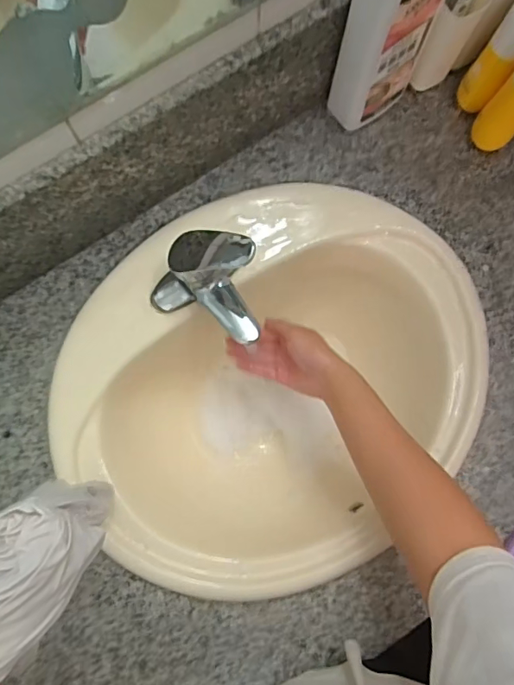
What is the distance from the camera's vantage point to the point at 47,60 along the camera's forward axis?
36.2 cm

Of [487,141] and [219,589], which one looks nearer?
[219,589]

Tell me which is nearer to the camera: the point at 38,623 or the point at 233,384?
the point at 38,623

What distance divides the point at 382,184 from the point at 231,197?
195mm

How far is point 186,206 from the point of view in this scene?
0.613 m

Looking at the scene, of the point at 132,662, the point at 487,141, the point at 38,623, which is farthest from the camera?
the point at 487,141

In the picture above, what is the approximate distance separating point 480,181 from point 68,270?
0.535m

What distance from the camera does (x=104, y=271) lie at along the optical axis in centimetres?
60.1

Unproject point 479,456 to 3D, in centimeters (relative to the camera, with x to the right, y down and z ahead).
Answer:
(26.6, 13.8, 56.2)

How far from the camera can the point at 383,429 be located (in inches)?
18.57

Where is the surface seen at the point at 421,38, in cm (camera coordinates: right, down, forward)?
(18.0, -33.1, 54.5)

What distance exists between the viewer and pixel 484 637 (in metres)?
0.291

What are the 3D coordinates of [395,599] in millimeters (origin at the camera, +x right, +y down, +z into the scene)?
(164, 307, 548)

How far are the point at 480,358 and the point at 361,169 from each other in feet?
0.928

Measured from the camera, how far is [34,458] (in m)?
0.559

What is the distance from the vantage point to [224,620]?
529 millimetres

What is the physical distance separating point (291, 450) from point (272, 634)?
244 mm

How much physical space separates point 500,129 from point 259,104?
29.0 cm

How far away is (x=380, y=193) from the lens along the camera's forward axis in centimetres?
62.7

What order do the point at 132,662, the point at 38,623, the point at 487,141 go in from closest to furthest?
the point at 38,623 → the point at 132,662 → the point at 487,141

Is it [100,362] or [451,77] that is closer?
[100,362]

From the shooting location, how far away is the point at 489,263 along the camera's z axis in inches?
23.85

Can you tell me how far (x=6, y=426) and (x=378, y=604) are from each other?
486 millimetres
